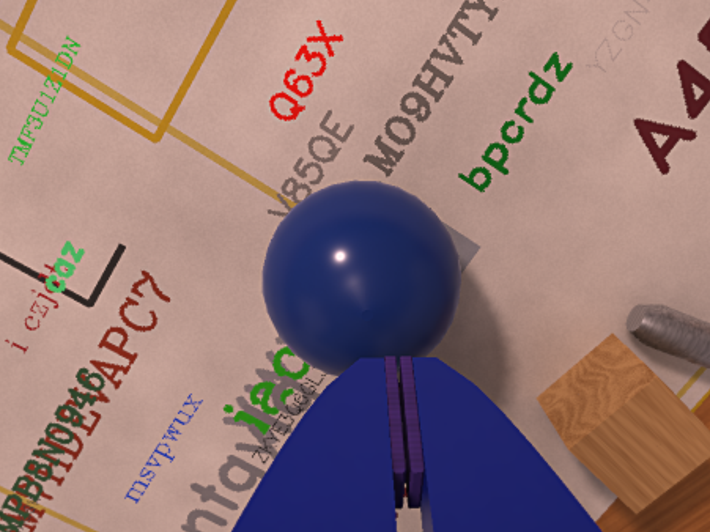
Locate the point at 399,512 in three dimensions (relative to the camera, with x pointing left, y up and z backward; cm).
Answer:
(-1.7, -9.3, -25.4)

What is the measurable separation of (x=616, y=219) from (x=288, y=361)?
0.388ft

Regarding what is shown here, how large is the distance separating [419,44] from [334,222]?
0.07 m

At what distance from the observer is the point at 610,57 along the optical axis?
21.1cm

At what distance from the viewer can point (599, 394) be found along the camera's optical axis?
218 mm

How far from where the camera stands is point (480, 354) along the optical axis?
0.777 ft

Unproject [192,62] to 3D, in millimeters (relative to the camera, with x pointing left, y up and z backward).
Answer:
(48, 60, -206)

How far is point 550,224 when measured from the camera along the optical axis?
225 millimetres

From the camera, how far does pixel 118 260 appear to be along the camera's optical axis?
8.75 inches

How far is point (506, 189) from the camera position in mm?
221

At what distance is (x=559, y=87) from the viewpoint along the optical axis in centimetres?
21.3

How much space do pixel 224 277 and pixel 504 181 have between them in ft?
0.31

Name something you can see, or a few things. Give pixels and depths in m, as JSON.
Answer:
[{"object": "cube", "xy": [627, 424], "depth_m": 0.207}, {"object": "plug", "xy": [688, 337], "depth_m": 0.222}, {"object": "ball", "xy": [361, 276], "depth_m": 0.169}]

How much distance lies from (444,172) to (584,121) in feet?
0.15

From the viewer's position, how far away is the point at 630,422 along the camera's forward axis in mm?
207
